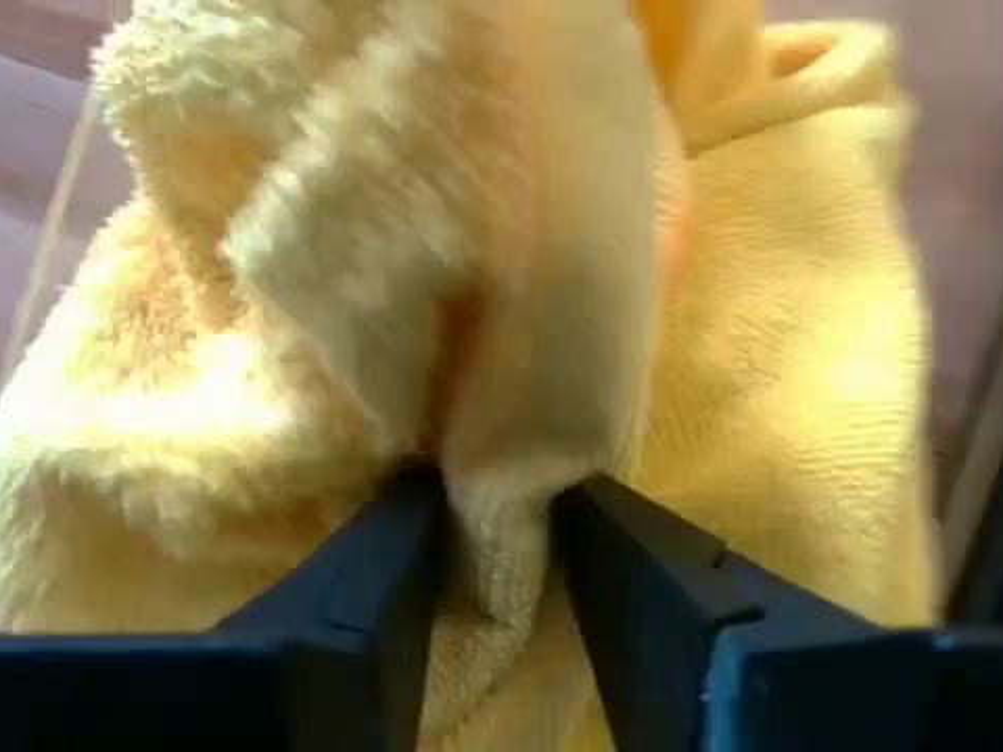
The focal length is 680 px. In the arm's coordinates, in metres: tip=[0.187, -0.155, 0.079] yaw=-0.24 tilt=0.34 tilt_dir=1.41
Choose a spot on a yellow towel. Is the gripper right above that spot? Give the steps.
Yellow towel: at (494, 448)
Going straight down, the gripper lands at: (509, 493)
Error right in the image ≈ -0.003 m
Error up in the image ≈ 0.009 m
Image right, in the arm's axes = (cos(yaw), sin(yaw)) = (cos(-0.24), sin(-0.24)) = (0.971, -0.238)
Image up, in the arm's axes = (-sin(yaw), cos(yaw)) = (0.238, 0.971)
Move = error right × image right + error up × image up = -0.003 × (0.971, -0.238) + 0.009 × (0.238, 0.971) = (-0.001, 0.009) m
Target = tip + move = (0.187, -0.155) + (-0.001, 0.009) = (0.186, -0.146) m
Distance to move = √((-0.001)² + 0.009²) = 0.009 m
Lined up (within 0.02 m)? 0.009 < 0.02, so yes
